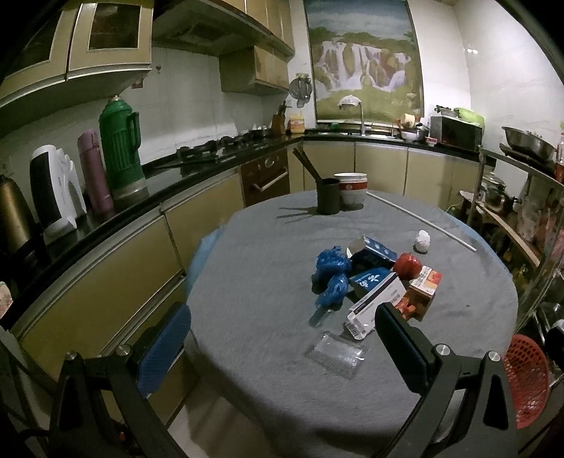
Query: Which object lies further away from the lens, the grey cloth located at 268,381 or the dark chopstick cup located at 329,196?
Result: The dark chopstick cup
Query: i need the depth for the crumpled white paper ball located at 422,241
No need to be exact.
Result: 45 centimeters
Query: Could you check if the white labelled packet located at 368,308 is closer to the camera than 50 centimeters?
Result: Yes
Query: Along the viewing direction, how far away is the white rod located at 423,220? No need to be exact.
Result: 60 centimeters
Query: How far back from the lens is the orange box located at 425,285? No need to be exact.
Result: 31 centimeters
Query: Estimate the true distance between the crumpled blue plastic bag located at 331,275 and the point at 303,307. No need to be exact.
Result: 8 centimeters
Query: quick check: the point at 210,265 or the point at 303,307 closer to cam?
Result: The point at 303,307
